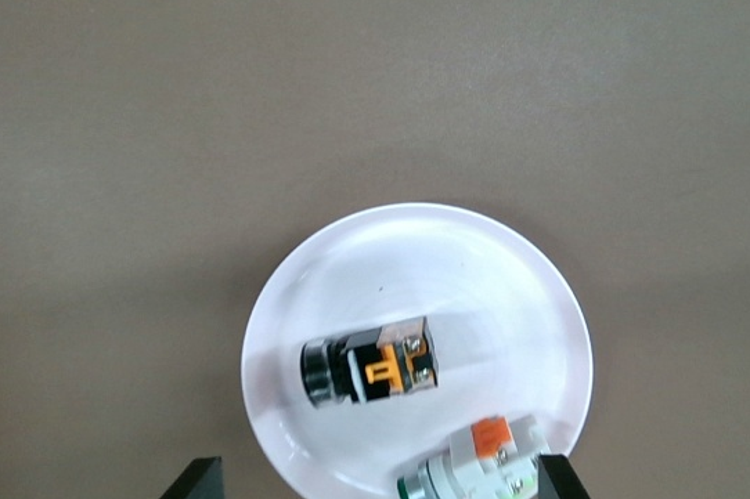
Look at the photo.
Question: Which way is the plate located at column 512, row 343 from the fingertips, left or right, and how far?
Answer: Estimate: 2.6 inches right.

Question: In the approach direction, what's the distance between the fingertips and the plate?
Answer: Around 5.1 inches forward.

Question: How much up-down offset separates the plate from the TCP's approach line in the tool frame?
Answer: 0.2 inches up.

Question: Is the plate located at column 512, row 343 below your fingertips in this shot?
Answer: No.

